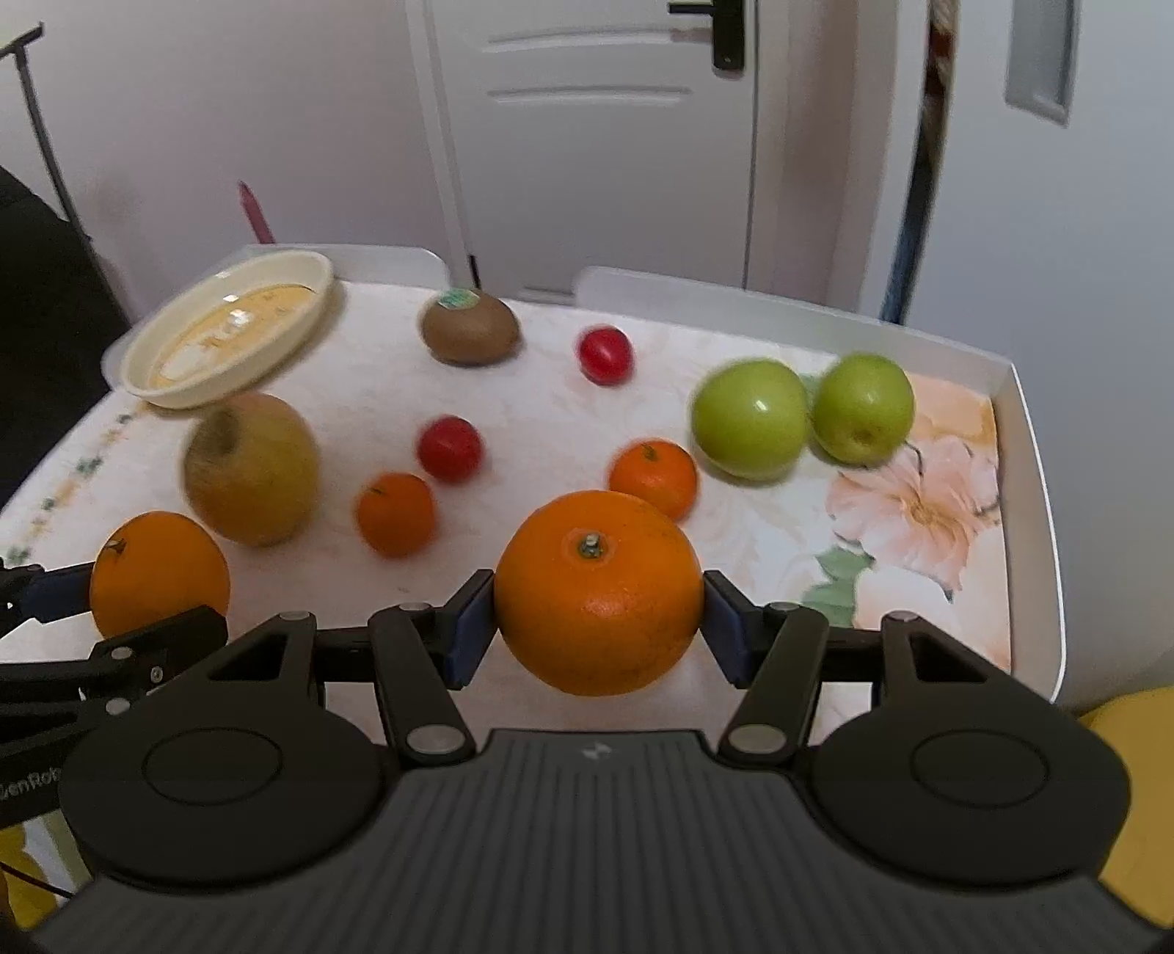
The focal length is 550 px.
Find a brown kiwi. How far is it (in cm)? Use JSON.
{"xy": [462, 326], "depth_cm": 29.6}
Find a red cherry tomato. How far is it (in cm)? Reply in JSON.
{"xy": [450, 448], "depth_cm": 23.8}
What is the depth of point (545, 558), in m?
0.12
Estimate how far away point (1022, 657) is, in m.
0.15
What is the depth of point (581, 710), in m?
0.17
